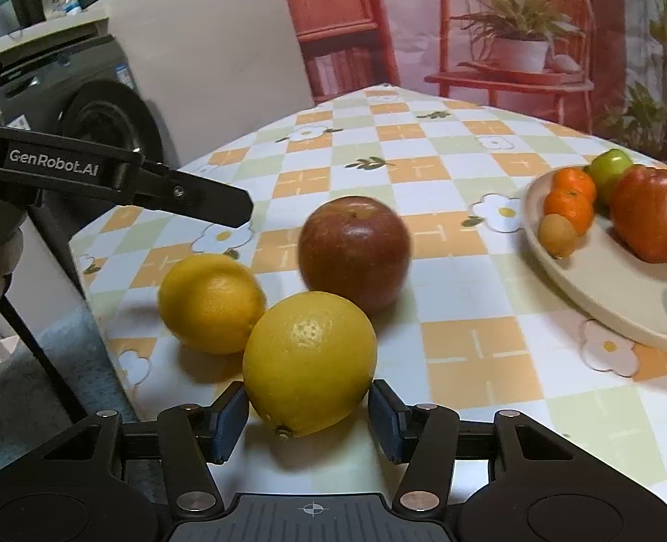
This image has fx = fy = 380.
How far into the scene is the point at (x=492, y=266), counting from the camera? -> 22.8 cm
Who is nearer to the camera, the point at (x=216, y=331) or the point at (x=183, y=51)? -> The point at (x=216, y=331)
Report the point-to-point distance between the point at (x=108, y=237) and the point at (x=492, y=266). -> 37.6 cm
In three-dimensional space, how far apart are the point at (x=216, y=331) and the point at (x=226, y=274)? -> 2.9 cm
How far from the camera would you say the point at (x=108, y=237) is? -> 36.6 cm
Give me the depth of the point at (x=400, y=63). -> 78.2 cm
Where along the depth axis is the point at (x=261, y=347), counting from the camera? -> 12.2 cm
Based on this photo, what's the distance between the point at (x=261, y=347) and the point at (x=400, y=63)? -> 85.4 cm
